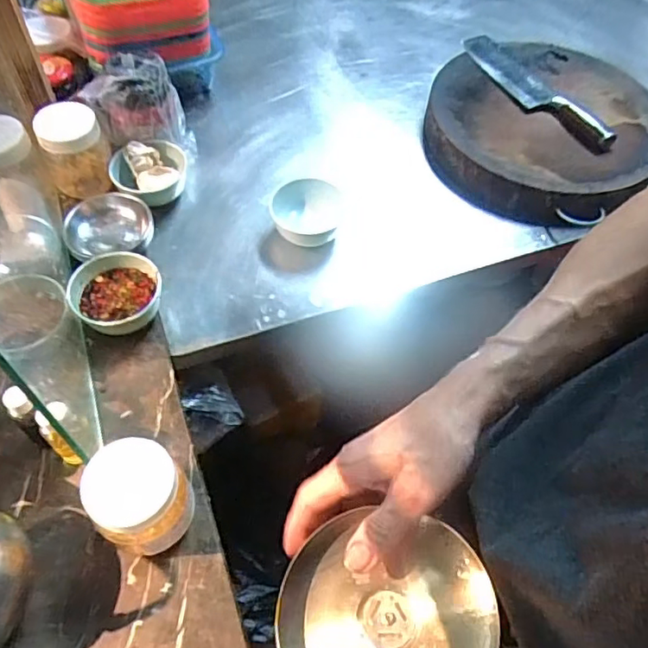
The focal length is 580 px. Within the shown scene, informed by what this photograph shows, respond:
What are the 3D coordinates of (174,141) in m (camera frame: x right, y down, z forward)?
(-0.208, -0.254, 0.802)

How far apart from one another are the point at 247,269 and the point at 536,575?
20.78 inches

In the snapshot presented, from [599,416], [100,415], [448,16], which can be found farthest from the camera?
[448,16]

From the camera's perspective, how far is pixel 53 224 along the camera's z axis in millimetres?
721

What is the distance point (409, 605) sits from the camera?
0.374m

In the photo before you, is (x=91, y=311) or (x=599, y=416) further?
(x=91, y=311)

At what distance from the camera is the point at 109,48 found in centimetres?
81.7

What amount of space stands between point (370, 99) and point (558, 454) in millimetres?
749

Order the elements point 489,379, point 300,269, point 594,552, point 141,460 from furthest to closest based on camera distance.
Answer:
point 300,269 > point 141,460 > point 489,379 > point 594,552

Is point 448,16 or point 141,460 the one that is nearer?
point 141,460

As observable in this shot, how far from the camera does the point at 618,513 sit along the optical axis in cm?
26.9

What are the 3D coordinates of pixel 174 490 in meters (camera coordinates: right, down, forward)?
(-0.125, 0.138, 0.479)

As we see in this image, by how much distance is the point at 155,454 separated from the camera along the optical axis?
490 mm

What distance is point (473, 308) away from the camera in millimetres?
821

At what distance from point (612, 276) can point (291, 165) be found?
544 mm

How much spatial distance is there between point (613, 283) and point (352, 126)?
60.2 centimetres

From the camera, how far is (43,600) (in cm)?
51.8

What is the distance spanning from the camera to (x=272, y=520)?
117.0cm

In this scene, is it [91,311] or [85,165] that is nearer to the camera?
[91,311]

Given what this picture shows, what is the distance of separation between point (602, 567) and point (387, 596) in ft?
0.527

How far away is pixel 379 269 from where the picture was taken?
75.8 cm

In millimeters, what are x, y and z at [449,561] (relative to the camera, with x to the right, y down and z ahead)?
(83, 157, 380)

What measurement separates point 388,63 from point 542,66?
254 mm
